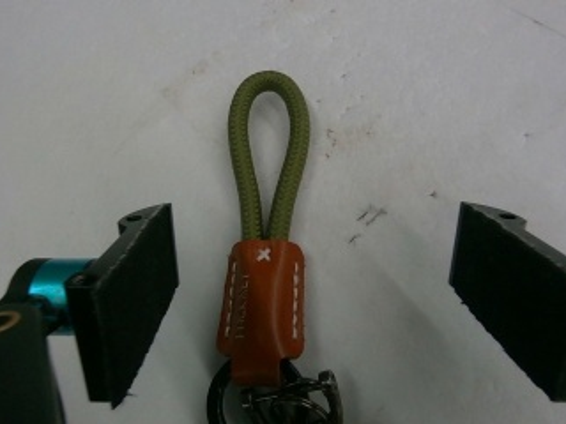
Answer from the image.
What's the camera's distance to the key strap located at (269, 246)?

Roughly 113mm.

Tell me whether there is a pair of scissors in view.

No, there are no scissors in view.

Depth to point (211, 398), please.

Roughly 105mm.

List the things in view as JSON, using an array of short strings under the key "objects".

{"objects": ["green cord loop with brown leather holder", "dark metal ring and clasp", "black gripper jaws", "white surface"]}

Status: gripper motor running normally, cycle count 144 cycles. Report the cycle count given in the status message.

The cycle count is 144 cycles.

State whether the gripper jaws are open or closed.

Open

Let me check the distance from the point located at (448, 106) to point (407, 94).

Roughly 15mm.

